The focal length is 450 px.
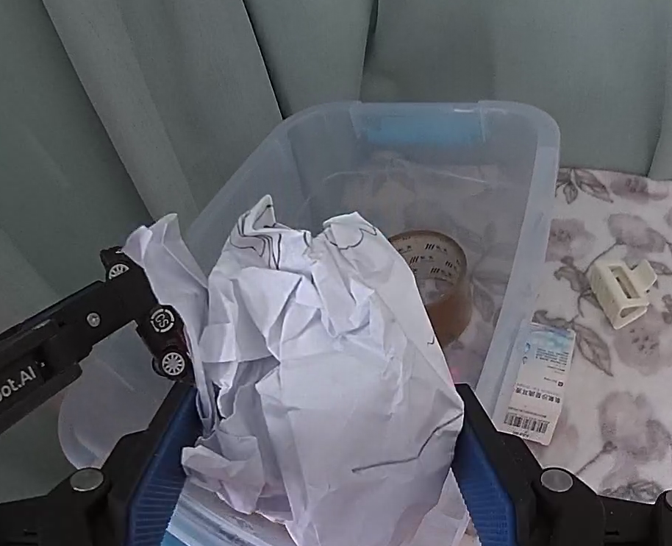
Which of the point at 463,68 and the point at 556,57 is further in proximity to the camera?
the point at 463,68

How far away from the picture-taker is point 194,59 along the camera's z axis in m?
0.328

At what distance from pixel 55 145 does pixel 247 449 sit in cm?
33.8

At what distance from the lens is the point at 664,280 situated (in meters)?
0.318

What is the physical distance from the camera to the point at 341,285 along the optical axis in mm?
103

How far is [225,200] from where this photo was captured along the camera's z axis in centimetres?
29.3

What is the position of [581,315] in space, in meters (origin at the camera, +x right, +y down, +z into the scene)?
(0.200, 0.034, 0.329)

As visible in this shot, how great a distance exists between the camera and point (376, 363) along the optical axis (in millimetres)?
96

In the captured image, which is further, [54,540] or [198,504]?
[198,504]

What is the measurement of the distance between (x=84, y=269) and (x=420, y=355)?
1.219 feet

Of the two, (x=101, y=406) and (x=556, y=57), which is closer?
(x=101, y=406)

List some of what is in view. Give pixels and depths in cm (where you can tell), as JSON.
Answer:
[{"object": "small labelled packet", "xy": [539, 385], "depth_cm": 28.0}, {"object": "cream hair clip", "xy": [623, 293], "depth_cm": 29.8}, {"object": "clear bin", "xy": [535, 208]}, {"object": "tape roll", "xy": [436, 271], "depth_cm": 36.5}, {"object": "crumpled white paper", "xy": [329, 341], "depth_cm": 9.7}, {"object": "toy car", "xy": [160, 322]}]

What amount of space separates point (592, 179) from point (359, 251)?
15.89 inches

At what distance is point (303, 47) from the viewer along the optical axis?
37.0 centimetres

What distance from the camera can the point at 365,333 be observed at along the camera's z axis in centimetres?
9.8

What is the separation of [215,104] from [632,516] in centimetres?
38.9

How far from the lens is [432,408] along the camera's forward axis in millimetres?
96

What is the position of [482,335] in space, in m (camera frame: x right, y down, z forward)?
(0.118, 0.050, 0.349)
